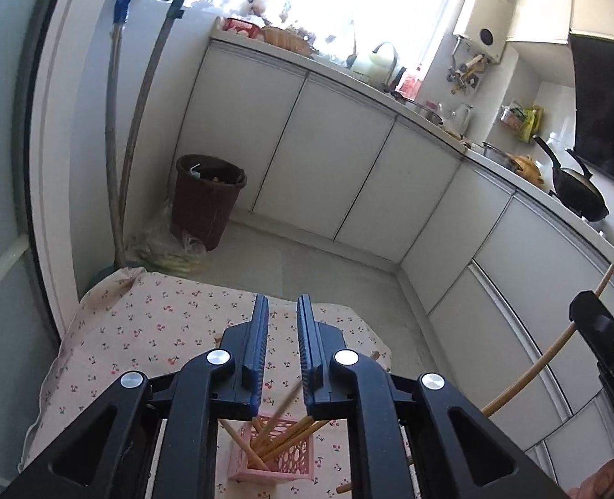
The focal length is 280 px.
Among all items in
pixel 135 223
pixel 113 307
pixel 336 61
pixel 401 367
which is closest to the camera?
pixel 113 307

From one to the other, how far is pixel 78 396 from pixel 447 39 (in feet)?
7.096

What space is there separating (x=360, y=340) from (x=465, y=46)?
6.053 ft

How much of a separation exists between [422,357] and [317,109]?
1.076 meters

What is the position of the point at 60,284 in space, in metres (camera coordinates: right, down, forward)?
(-0.332, 0.054, 0.270)

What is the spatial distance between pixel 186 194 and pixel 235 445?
2.585ft

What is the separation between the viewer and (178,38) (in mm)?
558

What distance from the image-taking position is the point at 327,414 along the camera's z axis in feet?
0.231

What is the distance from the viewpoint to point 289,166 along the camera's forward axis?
1116 mm

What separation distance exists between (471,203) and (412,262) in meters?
0.434

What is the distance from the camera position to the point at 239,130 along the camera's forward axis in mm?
1012

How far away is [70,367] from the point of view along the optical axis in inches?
10.26

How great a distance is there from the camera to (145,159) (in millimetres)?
746

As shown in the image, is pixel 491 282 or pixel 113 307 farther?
pixel 491 282

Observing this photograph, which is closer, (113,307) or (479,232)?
(113,307)

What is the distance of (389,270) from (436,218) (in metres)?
0.385

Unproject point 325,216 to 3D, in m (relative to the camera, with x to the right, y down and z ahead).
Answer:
(0.086, -0.148, 1.266)

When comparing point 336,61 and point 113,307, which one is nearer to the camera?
point 113,307

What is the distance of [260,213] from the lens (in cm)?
123.2

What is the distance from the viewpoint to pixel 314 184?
3.836ft

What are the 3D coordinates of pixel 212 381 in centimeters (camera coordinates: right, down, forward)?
(-2.6, 3.7, 6.9)

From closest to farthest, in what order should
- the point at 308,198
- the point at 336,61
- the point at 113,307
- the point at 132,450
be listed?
the point at 132,450, the point at 113,307, the point at 308,198, the point at 336,61

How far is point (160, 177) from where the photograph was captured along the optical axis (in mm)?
951
